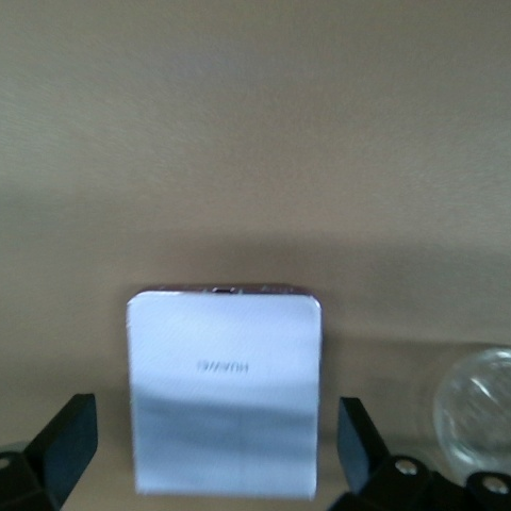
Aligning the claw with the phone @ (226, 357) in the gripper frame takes 0.2 cm to the right and 2.2 cm up.
